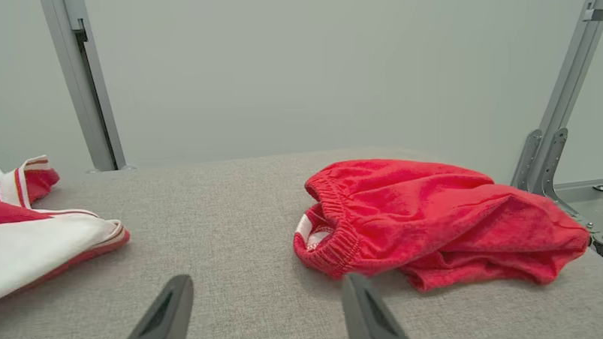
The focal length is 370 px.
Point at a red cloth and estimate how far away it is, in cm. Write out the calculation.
Pixel: (422, 219)
Opposite edges: (308, 209), (584, 249)
Span in pixels = √((584 − 308)² + (249 − 209)²) = 279 px
Physical span ≈ 18.2 cm
Depth = focal length × physical span / span in pixels = 370 × 18.2 / 279 = 24.1 cm
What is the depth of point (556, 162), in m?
0.916
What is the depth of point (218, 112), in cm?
73.3
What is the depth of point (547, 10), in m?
0.718
